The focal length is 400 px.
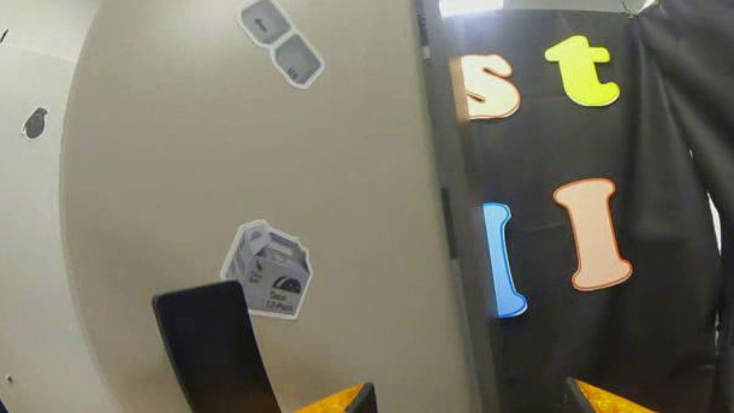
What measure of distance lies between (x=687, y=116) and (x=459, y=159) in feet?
2.935

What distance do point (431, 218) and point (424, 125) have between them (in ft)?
0.261

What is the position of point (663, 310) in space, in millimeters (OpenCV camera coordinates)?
(715, 290, 693)

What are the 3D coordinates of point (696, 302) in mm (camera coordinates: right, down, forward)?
(794, 268, 649)

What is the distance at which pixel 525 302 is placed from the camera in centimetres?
78.7

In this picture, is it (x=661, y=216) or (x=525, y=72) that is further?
(x=525, y=72)

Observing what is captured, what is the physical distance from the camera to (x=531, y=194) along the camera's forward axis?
834 mm

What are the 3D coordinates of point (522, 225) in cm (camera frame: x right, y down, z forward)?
(35.6, 4.9, 82.1)

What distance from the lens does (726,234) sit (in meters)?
0.608

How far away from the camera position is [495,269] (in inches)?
31.63

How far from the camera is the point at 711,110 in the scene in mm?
607

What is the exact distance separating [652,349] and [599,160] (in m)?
0.582

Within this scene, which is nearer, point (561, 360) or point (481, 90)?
point (561, 360)

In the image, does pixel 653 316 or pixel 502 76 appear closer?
pixel 653 316

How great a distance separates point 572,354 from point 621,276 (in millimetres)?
256

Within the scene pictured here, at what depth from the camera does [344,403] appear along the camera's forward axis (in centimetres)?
12.6

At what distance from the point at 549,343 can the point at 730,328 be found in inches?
19.59

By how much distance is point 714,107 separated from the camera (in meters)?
0.597

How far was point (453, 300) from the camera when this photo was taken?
0.275 meters

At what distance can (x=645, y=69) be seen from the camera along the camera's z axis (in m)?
0.832

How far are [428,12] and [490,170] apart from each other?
61.7 centimetres
